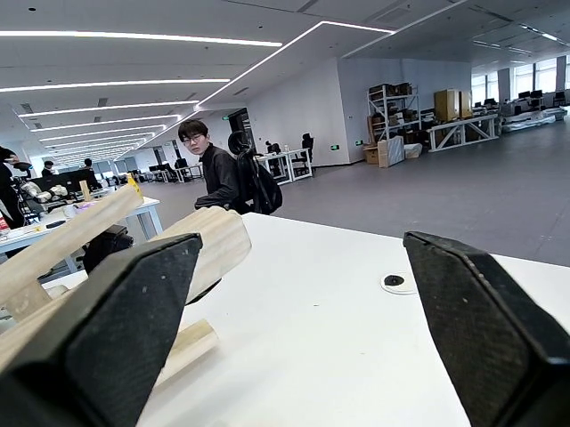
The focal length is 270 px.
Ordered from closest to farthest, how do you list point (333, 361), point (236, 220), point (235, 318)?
point (236, 220) → point (333, 361) → point (235, 318)

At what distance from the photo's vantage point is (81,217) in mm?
249

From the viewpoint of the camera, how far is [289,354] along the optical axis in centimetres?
29.5

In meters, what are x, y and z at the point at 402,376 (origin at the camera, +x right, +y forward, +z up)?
(0.095, 0.244, -0.135)

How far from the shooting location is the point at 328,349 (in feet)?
0.957

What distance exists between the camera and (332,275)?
0.440 meters

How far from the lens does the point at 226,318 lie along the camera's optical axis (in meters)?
0.386

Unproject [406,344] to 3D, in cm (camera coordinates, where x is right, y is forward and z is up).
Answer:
(11.2, 27.6, -12.1)

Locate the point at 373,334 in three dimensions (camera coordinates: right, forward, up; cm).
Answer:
(8.5, 29.9, -12.0)

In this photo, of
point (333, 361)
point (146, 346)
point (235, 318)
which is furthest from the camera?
point (235, 318)

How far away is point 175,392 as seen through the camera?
10.93 inches

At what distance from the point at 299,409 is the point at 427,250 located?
8.42 inches

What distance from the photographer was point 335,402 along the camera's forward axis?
232mm

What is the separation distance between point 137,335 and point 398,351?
0.268 meters

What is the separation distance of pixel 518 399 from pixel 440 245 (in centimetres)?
3.9

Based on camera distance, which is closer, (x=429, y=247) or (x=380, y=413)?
(x=429, y=247)

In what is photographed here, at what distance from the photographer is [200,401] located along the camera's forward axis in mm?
260

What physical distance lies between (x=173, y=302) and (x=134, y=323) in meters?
0.017

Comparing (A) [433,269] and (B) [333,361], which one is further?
(B) [333,361]

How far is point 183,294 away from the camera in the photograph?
86mm

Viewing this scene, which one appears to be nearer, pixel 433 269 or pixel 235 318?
pixel 433 269

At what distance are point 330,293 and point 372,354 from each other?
0.128 meters

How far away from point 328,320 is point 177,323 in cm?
27.9
